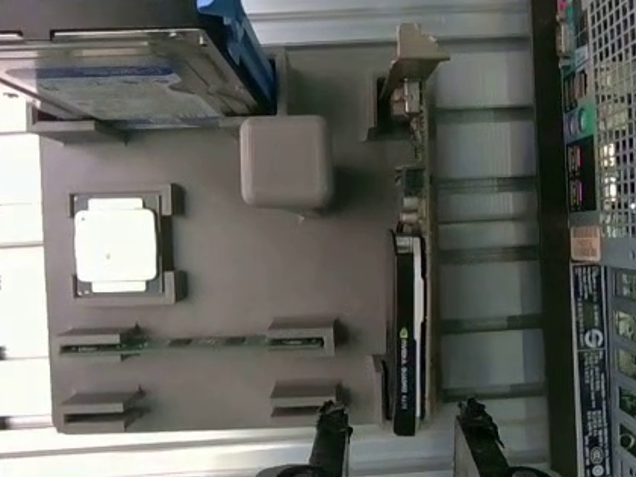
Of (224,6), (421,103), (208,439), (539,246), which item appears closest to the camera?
(224,6)

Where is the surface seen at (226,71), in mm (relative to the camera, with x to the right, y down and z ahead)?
(-34, -62, 229)

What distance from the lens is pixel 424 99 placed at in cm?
25.1

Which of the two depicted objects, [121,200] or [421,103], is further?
[121,200]

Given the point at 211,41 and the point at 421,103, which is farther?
the point at 421,103

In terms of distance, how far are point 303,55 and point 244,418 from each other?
206 mm

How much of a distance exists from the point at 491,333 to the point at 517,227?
0.063 metres

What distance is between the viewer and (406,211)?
26.6cm

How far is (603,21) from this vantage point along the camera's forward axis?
257 mm

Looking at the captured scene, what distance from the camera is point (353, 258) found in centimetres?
33.5

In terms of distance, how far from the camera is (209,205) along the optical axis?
33.7cm

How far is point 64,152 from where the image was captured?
0.342 m

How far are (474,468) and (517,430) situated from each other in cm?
24.3

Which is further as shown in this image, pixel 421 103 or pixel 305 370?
pixel 305 370

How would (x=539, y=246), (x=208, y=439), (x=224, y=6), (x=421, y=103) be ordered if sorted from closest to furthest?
(x=224, y=6) → (x=421, y=103) → (x=539, y=246) → (x=208, y=439)

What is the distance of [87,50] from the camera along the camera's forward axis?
198 mm

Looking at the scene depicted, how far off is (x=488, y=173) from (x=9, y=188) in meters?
0.270

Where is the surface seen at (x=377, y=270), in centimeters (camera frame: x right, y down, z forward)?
(3.4, 1.8, 33.4)

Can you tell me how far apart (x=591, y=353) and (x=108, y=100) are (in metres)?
0.272

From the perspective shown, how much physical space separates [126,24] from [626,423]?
288 mm

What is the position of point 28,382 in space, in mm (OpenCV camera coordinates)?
(-164, 82, 352)

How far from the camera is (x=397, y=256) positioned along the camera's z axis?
25.5 centimetres

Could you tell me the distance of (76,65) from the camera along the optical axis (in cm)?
21.5
